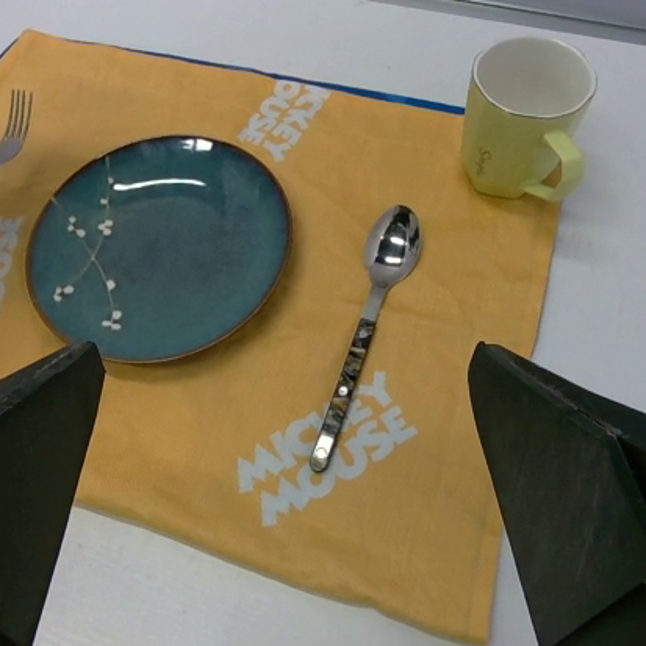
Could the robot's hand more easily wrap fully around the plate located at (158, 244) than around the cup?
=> No.
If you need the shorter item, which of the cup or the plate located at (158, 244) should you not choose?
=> The plate.
